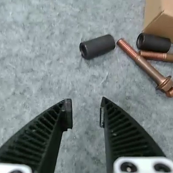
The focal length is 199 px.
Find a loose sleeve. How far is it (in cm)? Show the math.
Location: (97, 46)
Edges: (81, 52), (114, 41)
Apparent size = sqrt((114 - 81)**2 + (52 - 41)**2) = 35 px
Real size ~ 3.9 cm
Depth = focal length * real size / apparent size = 199 * 3.9 / 35 = 22.2 cm
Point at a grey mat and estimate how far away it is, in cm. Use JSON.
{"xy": [11, 35], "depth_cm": 21.9}
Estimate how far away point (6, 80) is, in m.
0.198
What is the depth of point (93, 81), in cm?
21.3
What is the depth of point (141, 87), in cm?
21.8
